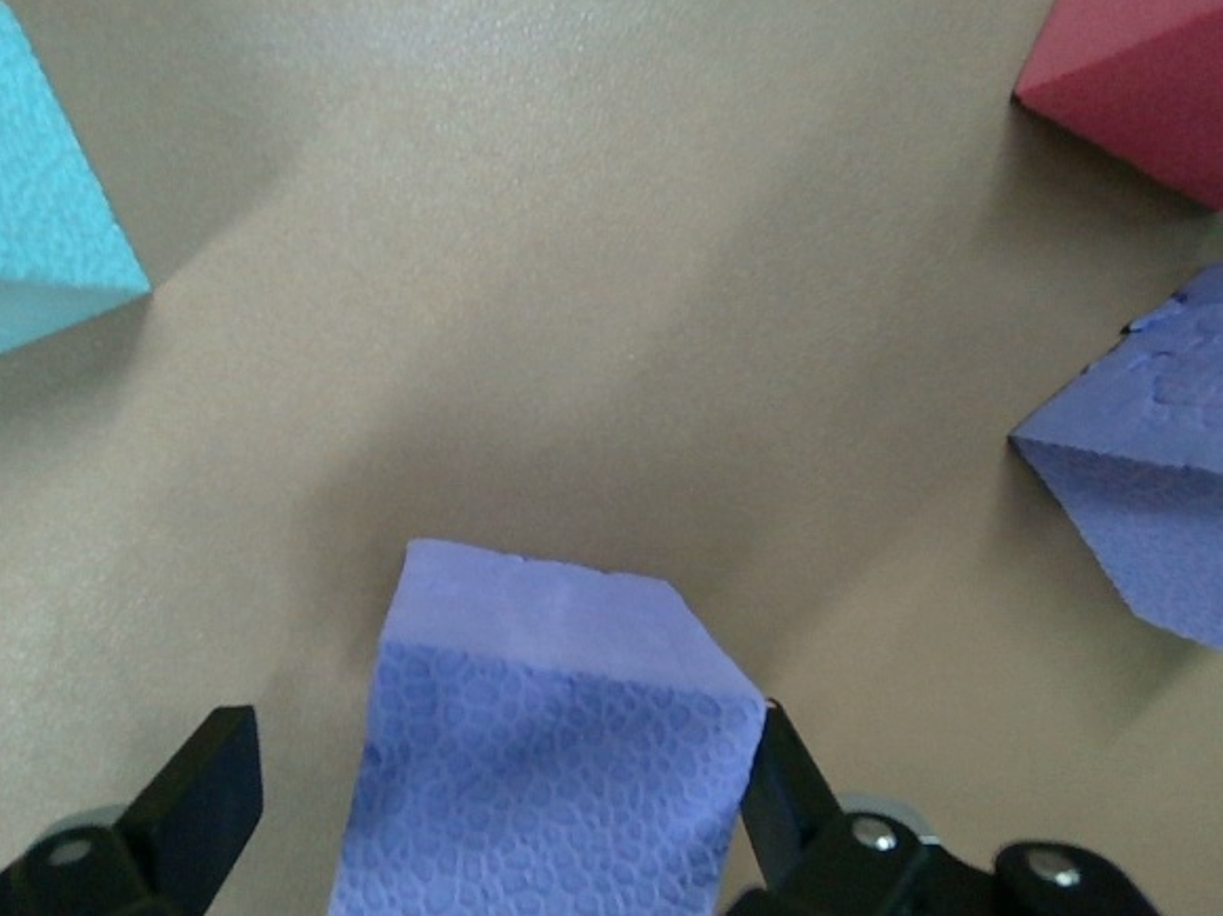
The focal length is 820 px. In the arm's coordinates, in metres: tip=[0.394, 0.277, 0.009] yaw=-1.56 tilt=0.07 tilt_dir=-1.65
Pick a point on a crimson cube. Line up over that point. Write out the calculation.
Crimson cube: at (1139, 53)
Spot straight below the gripper: (500, 710)
Offset right in the picture: about 0.116 m
Offset up in the picture: about 0.125 m
Picture right, in the arm's axes = (cos(yaw), sin(yaw)) = (cos(-1.56), sin(-1.56)) = (0.011, -1.000)
Picture up, in the arm's axes = (-sin(yaw), cos(yaw)) = (1.000, 0.011)
Move = offset right * picture right + offset up * picture up = 0.116 * (0.011, -1.000) + 0.125 * (1.000, 0.011) = (0.126, -0.115) m
Goal = tip + move = (0.394, 0.277) + (0.126, -0.115) = (0.520, 0.162) m
Distance to move = sqrt(0.126^2 + (-0.115)^2) = 0.171 m
Lined up already (within 0.02 m)? 0.171 >= 0.02, so no
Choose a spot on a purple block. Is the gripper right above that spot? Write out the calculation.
Purple block: at (539, 748)
Spot straight below the gripper: (500, 710)
Offset right in the picture: about 0.005 m
Offset up in the picture: about 0.017 m, ignoring height (the point only appears below the landing spot because of the viewpoint)
Picture right, in the arm's axes = (cos(yaw), sin(yaw)) = (cos(-1.56), sin(-1.56)) = (0.011, -1.000)
Picture up, in the arm's axes = (-sin(yaw), cos(yaw)) = (1.000, 0.011)
Move = offset right * picture right + offset up * picture up = 0.005 * (0.011, -1.000) + 0.017 * (1.000, 0.011) = (0.017, -0.005) m
Goal = tip + move = (0.394, 0.277) + (0.017, -0.005) = (0.411, 0.272) m
Distance to move = sqrt(0.017^2 + (-0.005)^2) = 0.018 m
Lined up (within 0.02 m)? 0.018 < 0.02, so yes
